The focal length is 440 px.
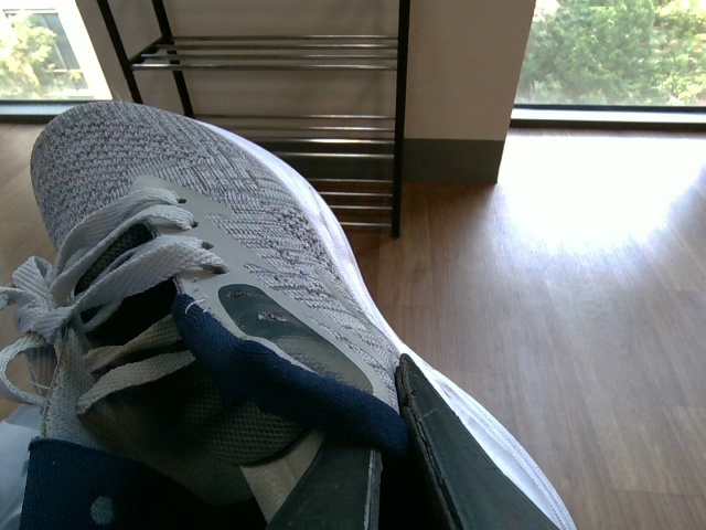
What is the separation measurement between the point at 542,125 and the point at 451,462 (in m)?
1.54

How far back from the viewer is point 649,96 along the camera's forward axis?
53.61 inches

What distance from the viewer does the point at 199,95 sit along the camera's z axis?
3.341ft

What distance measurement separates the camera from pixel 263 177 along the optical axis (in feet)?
0.55

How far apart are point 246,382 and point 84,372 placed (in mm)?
71

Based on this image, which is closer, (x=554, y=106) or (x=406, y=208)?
(x=406, y=208)

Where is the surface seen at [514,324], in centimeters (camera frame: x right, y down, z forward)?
(28.9, 9.6, 78.3)

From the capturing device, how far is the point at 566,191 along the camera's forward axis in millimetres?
1132

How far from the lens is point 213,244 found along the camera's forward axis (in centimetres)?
12.7

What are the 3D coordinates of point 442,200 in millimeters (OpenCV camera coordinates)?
(222, -172, 1088)

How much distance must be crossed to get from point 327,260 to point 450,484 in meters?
0.09

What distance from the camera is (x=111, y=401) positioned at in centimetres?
11.4

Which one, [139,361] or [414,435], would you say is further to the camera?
[139,361]

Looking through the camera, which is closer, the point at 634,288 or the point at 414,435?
the point at 414,435

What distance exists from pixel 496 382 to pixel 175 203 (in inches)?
25.79

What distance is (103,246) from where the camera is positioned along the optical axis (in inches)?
5.00

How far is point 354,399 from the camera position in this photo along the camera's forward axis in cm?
7.2
